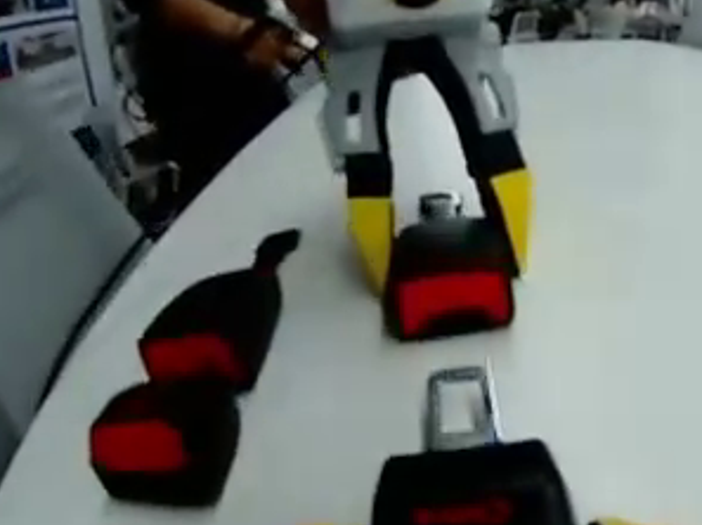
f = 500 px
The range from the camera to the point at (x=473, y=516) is 100 mm.
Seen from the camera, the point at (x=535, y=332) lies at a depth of 196 mm.
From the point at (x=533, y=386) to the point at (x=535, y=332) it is 34 mm.
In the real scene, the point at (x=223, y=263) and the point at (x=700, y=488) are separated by 299 mm, point to point.
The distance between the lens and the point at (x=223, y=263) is 331 mm.
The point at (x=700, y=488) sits 109 mm from the camera.
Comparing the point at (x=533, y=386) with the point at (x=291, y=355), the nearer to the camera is the point at (x=533, y=386).
